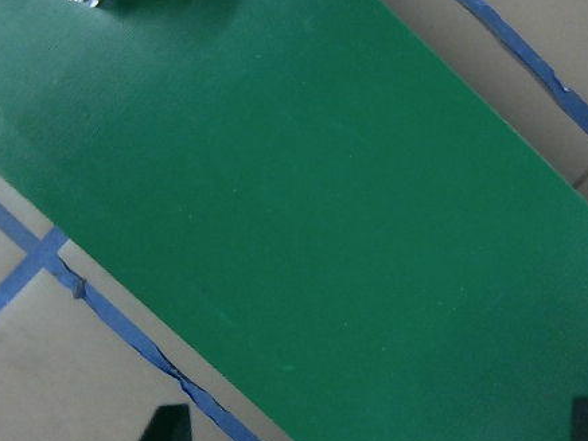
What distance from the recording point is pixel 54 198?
246 millimetres

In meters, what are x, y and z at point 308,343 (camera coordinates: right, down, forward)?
(0.006, 0.049, 0.252)

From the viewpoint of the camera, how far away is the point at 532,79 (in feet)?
0.965

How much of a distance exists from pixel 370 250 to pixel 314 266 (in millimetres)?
23

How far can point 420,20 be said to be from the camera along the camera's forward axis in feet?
0.959

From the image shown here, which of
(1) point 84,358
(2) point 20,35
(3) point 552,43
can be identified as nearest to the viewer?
(2) point 20,35

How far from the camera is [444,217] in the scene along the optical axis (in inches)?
9.54

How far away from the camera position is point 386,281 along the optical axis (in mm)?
248

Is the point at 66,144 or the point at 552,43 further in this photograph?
the point at 552,43

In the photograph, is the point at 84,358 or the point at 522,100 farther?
the point at 84,358

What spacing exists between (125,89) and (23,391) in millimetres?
188

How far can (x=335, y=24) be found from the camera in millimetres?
232

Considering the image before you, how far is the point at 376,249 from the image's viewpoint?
24.6 centimetres

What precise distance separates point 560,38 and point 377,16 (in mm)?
114

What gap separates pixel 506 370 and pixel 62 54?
8.39 inches

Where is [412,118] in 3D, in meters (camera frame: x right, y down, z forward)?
(0.045, -0.039, 0.236)

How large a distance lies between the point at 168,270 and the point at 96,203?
3.8cm

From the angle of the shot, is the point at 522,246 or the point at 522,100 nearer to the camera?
the point at 522,246

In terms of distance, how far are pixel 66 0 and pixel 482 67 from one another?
0.186m

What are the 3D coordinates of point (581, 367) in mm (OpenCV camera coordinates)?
(116, 60, 250)

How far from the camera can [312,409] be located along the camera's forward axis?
0.837 feet

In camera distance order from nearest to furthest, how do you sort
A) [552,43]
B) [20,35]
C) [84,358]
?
[20,35] < [552,43] < [84,358]

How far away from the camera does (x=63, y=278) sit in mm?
329
